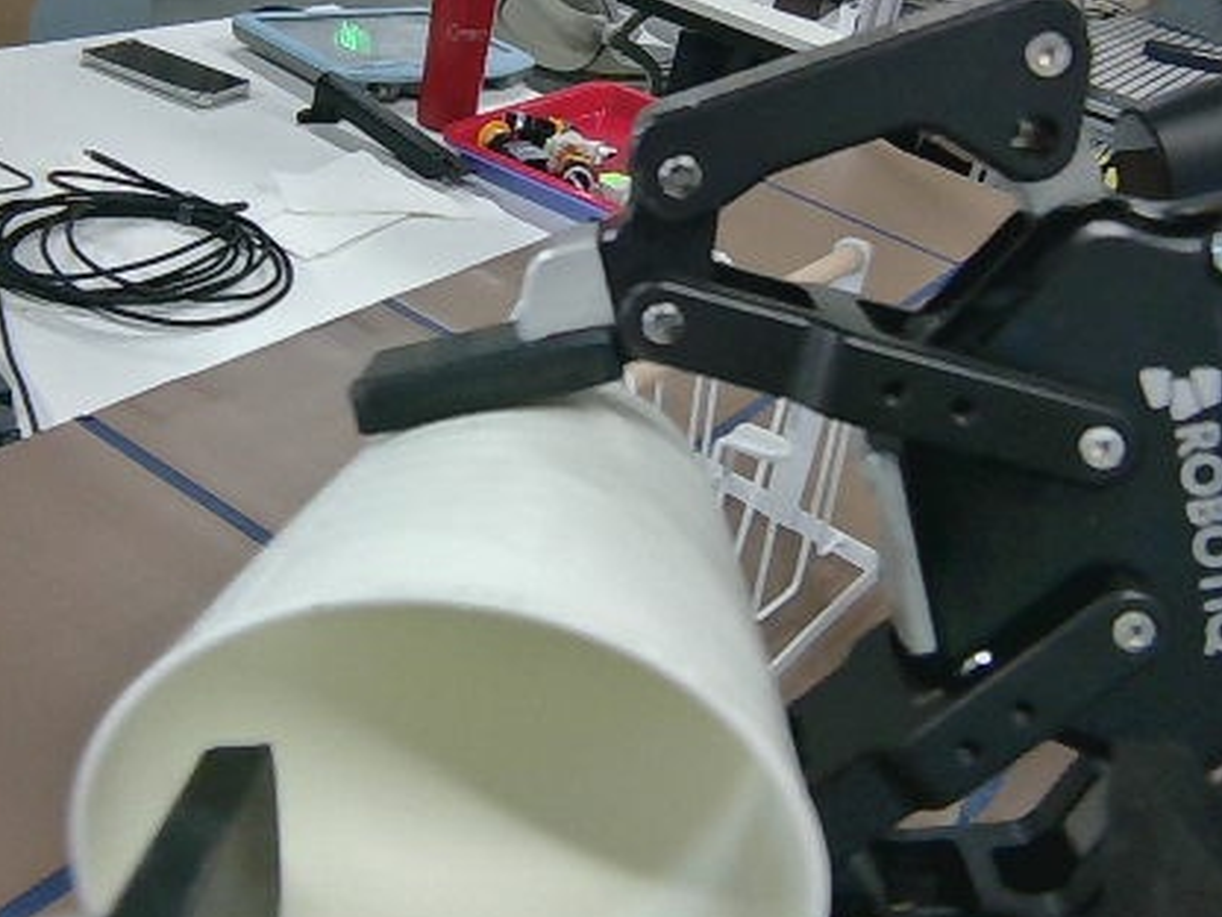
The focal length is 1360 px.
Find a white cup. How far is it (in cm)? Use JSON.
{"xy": [492, 656], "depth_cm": 15.7}
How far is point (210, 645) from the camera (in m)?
0.137
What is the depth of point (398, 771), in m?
0.159
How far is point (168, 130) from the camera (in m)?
1.287
